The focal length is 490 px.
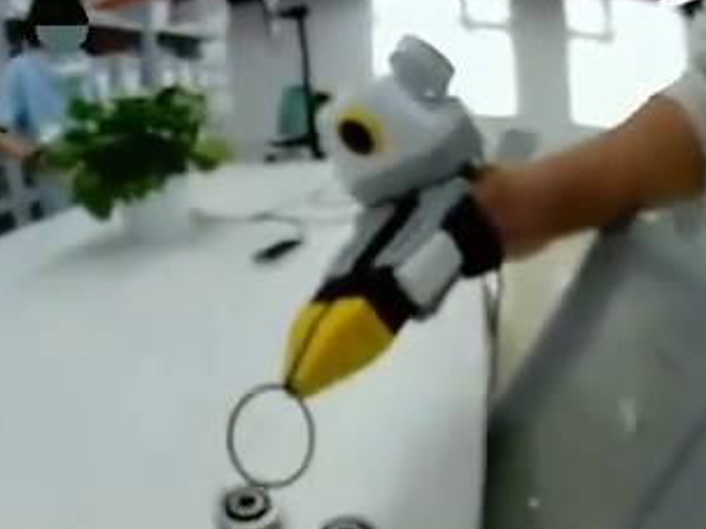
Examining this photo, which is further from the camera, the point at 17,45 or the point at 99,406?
the point at 17,45

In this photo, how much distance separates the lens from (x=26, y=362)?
1.482ft

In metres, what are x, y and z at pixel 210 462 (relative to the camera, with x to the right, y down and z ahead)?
(-0.098, 0.141, 0.323)

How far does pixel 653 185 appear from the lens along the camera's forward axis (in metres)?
0.294

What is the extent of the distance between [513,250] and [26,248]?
40.74 inches

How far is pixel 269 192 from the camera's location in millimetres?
1347

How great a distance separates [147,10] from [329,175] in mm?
2613

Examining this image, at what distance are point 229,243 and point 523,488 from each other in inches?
27.01

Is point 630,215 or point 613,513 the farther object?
point 630,215

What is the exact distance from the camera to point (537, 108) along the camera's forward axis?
475.1 centimetres

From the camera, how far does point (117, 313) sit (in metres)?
0.583

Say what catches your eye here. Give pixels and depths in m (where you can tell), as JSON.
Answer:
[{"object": "ring", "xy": [273, 439]}, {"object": "wheels", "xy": [245, 513], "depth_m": 0.256}]

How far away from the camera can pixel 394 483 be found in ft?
1.023

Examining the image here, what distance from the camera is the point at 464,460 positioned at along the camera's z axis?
33.5 centimetres

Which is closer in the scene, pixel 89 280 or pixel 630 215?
pixel 630 215

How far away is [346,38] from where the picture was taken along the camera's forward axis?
5019mm

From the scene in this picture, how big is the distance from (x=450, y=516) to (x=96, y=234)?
0.997 m

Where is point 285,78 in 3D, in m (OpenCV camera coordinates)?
(-0.630, -1.976, 4.968)
